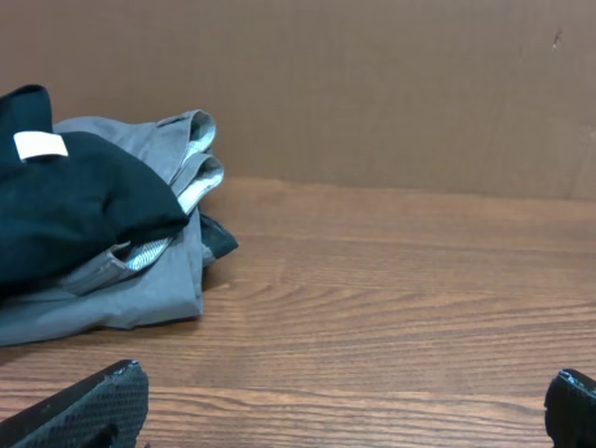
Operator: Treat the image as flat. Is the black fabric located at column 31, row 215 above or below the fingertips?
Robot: above
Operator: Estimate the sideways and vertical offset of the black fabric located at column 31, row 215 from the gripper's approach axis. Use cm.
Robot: left 21.4, then down 4.0
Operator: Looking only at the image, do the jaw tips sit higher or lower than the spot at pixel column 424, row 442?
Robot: higher
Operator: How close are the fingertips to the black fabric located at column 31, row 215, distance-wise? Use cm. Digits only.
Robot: 28.7
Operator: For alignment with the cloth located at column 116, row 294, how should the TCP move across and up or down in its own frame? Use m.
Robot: left 0.171, then down 0.102
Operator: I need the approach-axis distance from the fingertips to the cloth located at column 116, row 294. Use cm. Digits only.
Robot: 18.6
